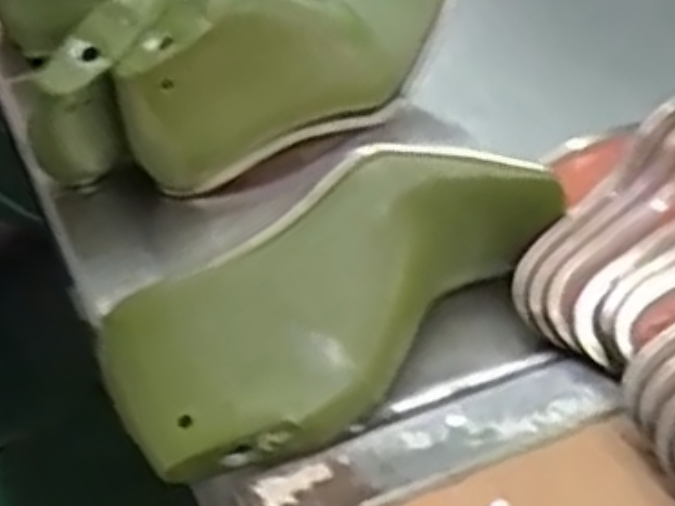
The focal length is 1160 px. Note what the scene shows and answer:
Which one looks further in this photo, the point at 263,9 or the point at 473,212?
the point at 263,9

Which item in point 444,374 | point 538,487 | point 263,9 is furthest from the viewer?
point 263,9

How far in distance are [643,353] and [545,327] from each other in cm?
6.1

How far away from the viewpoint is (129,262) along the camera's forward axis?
663mm

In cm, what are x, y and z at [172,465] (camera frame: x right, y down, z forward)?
(-6.9, 9.0, 50.5)

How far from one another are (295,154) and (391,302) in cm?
18.6

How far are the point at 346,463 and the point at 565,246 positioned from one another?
150 millimetres

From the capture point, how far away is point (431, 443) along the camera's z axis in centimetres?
51.4

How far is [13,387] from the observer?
1.62 meters

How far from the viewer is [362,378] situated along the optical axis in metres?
0.53

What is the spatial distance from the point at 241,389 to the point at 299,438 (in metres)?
0.03

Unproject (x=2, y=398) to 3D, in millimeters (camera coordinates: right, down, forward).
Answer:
(-436, 194, 1611)

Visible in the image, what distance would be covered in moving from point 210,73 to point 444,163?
0.16m

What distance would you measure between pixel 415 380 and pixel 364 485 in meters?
0.07

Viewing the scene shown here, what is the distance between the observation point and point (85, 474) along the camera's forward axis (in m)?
1.58

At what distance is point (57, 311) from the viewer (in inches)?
66.88

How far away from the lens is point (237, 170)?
0.69 meters

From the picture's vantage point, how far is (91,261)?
2.134 feet

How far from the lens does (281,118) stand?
682 mm

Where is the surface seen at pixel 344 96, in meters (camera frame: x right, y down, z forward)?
(0.005, -0.092, 0.700)

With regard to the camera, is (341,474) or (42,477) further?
(42,477)

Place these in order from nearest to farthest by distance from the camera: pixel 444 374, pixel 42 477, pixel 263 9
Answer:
pixel 444 374 → pixel 263 9 → pixel 42 477

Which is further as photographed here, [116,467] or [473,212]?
[116,467]
